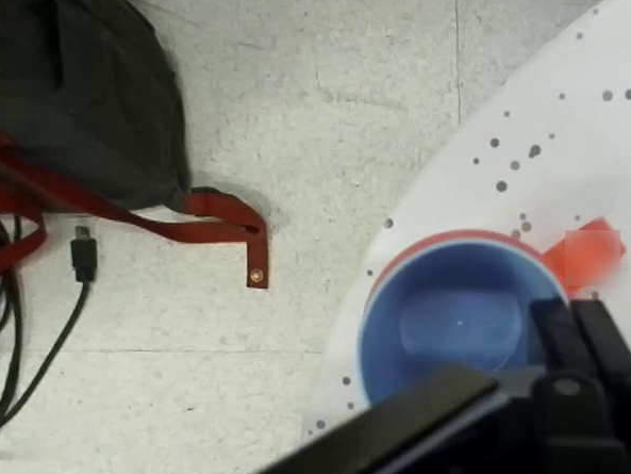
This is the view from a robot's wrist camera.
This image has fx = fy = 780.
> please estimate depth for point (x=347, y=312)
Approx. 256 mm.
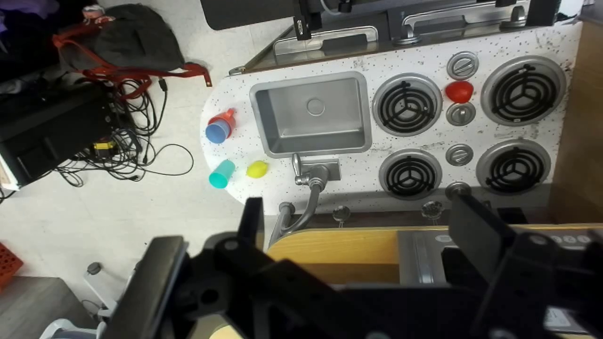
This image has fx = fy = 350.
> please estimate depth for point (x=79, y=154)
Approx. 1641 mm.
